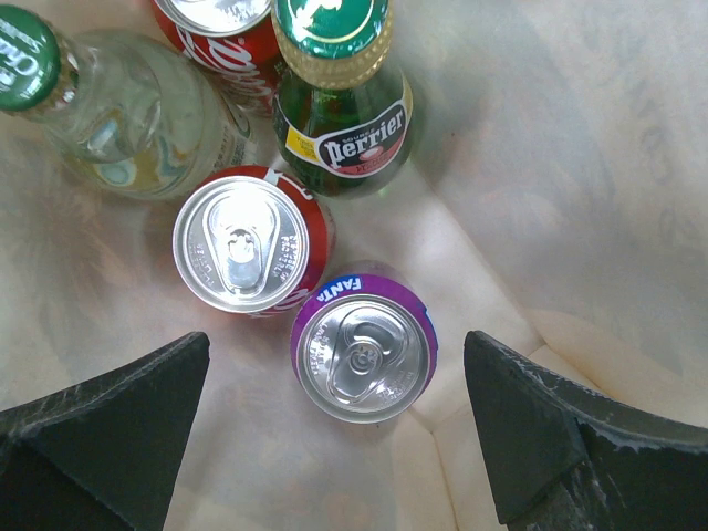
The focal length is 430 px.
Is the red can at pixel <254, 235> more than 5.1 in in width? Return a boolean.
False
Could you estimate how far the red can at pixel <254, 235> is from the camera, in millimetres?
Estimated at 170 mm.
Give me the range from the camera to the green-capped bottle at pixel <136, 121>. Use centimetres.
The camera is 14.6 cm from the green-capped bottle at pixel <136, 121>.
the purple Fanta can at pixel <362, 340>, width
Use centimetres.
That'd be about 6.1 cm.
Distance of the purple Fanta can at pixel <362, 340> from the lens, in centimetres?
It's roughly 17.6 cm from the lens.
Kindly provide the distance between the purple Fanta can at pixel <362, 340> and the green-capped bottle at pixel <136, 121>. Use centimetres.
Roughly 11.5 cm in a straight line.
